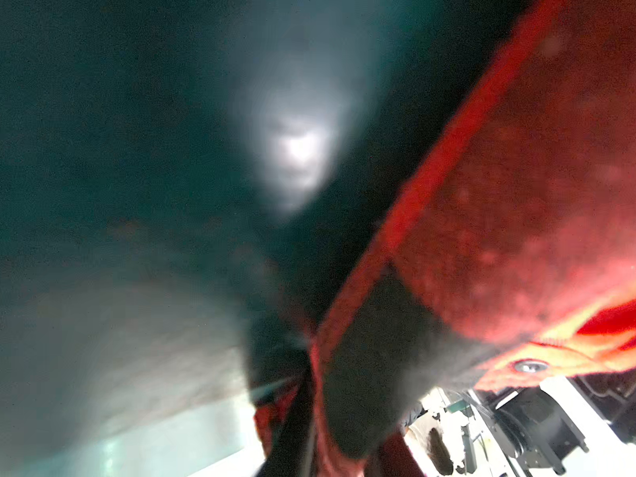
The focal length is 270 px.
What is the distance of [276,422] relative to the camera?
0.360 ft

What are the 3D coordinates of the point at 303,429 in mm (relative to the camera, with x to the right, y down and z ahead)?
(-4, 46, 71)

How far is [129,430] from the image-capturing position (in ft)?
0.283

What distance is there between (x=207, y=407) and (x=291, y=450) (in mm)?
43

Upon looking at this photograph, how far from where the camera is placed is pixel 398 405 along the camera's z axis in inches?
2.23

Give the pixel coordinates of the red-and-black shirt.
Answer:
[559, 186]

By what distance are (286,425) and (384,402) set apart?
2.9 centimetres

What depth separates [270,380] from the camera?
0.096 metres

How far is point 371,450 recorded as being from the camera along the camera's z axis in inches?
2.44

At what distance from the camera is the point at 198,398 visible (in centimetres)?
8.6

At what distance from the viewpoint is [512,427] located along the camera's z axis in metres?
0.357

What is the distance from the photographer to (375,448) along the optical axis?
6.2cm

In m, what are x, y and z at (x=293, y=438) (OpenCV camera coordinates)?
(-0.006, 0.046, 0.068)
